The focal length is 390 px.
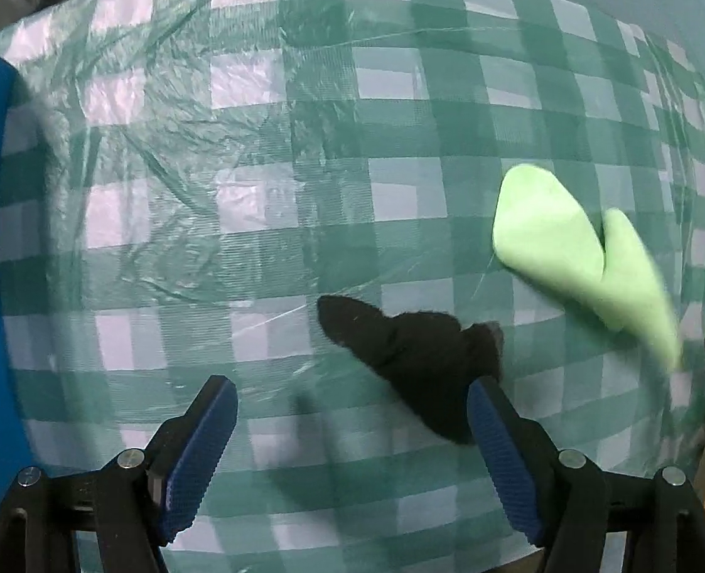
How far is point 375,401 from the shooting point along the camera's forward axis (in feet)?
0.596

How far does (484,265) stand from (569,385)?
3.79 inches

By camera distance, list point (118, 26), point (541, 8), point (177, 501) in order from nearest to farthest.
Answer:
point (177, 501) < point (118, 26) < point (541, 8)

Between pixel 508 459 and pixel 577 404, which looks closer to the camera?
pixel 508 459

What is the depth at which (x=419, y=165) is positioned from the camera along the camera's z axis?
0.573 ft

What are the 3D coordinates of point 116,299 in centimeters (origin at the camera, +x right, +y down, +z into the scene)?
(-11.2, 0.6, 15.8)

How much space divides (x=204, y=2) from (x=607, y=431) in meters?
0.357

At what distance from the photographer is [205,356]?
167mm

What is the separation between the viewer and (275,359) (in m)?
0.172

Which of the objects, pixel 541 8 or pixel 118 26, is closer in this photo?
pixel 118 26

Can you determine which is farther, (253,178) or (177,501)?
(253,178)

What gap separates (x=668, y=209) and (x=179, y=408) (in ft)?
1.090

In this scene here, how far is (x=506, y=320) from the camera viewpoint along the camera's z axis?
0.619 ft

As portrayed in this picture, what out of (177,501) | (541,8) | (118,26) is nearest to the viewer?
(177,501)

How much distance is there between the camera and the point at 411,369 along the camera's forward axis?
183 mm

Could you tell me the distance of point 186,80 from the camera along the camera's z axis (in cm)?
15.3

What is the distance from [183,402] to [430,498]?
0.144 m

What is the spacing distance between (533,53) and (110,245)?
0.253 m

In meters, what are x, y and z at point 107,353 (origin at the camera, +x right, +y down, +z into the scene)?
(-0.120, 0.033, 0.159)

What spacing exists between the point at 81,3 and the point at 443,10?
0.210 m

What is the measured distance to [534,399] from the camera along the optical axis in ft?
0.644

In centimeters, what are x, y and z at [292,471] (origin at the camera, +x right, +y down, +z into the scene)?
(-3.0, 9.5, 17.9)

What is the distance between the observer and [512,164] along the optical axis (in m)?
0.182
